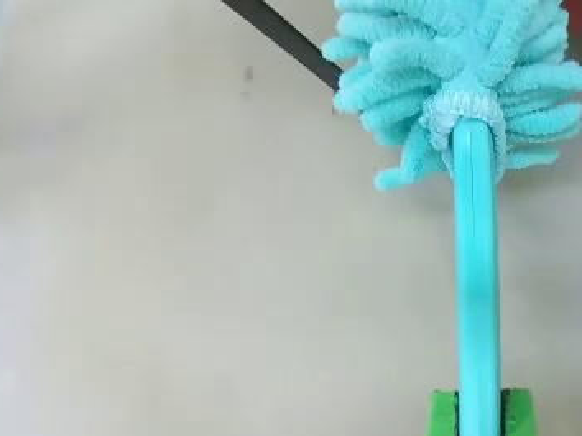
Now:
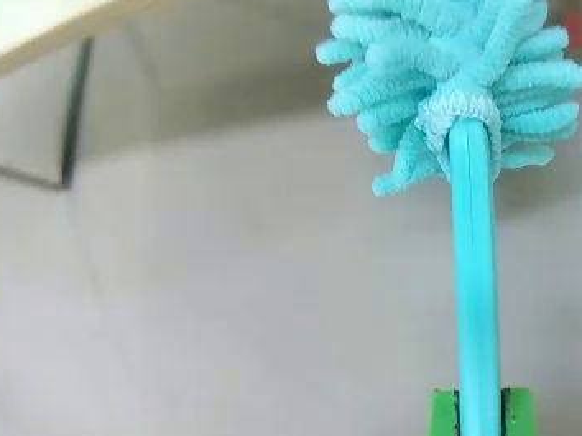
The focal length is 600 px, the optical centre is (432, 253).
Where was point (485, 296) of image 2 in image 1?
moved
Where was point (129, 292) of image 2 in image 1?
hidden
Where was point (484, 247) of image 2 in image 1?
moved
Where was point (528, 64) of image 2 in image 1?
moved
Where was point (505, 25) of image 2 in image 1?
moved
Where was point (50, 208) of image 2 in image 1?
[277, 139]
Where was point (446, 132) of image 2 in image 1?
moved
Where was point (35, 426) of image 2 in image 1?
out of view
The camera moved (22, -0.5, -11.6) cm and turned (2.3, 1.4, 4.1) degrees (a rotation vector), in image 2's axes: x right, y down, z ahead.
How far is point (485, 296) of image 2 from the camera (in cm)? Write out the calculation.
Same point in image 1: it moved, so can't triangulate
Estimated depth ~ 12.6 cm
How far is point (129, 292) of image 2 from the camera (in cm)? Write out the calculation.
Same point in image 1: hidden, so can't triangulate
Estimated depth ~ 37.4 cm
